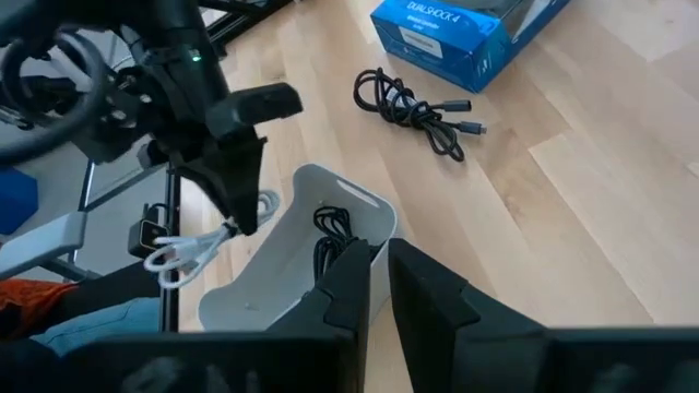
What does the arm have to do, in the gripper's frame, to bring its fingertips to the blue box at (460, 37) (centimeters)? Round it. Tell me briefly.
The blue box at (460, 37) is 11 cm right, 8 cm up and 33 cm forward.

